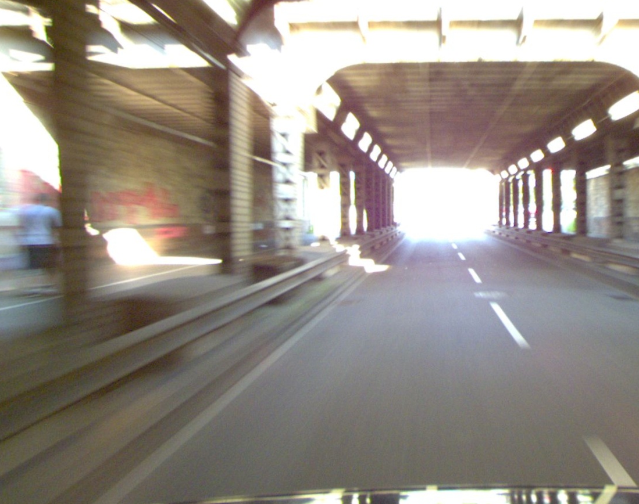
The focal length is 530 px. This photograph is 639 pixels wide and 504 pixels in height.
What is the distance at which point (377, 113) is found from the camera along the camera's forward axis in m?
15.6

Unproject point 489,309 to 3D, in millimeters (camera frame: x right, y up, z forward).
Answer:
(2902, -971, 8559)

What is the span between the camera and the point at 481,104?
14178 millimetres

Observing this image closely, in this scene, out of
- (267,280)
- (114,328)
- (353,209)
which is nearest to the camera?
(114,328)

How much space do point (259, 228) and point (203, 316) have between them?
2224 centimetres

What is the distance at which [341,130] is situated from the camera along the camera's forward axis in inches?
590

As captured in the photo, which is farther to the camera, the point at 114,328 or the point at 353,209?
the point at 353,209

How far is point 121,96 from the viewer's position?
45.6ft

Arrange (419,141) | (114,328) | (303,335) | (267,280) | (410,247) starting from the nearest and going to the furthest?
(114,328), (303,335), (267,280), (419,141), (410,247)

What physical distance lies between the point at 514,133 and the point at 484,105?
6066mm

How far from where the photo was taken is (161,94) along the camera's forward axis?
45.0ft

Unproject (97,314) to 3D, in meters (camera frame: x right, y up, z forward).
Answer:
(-1.71, -0.49, 4.85)

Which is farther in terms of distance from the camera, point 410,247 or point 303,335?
point 410,247

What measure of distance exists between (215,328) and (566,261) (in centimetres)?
1211

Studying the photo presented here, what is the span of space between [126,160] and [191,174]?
4.20 meters

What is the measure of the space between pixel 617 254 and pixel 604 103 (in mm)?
4106

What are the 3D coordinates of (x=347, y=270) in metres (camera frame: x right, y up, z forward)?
(0.95, -0.50, 14.77)

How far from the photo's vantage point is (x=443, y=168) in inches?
1441

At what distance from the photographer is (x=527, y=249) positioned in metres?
19.9

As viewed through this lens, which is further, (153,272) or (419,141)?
(419,141)

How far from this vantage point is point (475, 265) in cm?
1535

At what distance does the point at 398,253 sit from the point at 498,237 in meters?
9.19

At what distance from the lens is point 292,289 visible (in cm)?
915
